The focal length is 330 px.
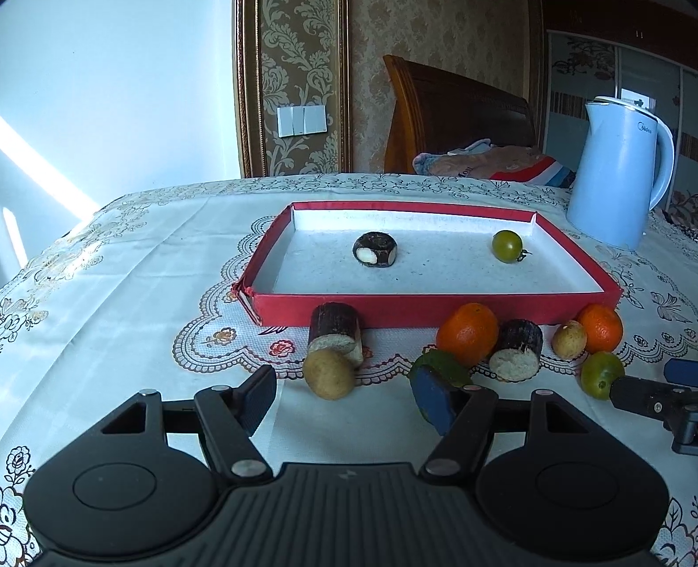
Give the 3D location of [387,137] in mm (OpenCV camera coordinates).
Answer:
(158, -598, 1255)

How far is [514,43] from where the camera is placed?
177.8cm

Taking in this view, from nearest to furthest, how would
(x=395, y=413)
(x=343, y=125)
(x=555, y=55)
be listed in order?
(x=395, y=413), (x=343, y=125), (x=555, y=55)

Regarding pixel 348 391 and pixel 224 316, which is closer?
pixel 348 391

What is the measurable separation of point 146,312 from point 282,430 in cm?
17.7

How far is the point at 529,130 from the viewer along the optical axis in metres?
2.166

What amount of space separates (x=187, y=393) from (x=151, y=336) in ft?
0.243

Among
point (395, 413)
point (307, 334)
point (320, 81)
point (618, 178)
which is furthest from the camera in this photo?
point (320, 81)

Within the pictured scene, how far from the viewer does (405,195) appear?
0.516 m

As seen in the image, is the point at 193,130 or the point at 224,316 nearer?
the point at 224,316

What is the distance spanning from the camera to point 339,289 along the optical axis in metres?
0.282

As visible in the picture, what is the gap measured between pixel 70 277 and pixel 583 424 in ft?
1.563

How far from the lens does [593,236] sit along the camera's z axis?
0.416 metres

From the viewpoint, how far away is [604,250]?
0.367 m

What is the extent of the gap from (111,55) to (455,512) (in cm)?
95.4

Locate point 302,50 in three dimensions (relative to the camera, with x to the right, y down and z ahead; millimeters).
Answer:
(-136, -691, 797)

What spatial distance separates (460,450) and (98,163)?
0.909 meters

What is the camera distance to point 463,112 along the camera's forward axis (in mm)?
1391

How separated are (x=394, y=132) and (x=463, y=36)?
0.899 m

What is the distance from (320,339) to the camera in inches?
7.52

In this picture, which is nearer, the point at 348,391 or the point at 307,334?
the point at 348,391

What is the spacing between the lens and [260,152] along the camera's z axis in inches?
33.39

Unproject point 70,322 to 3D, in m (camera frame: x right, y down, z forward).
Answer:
(-0.269, 0.036, 0.233)
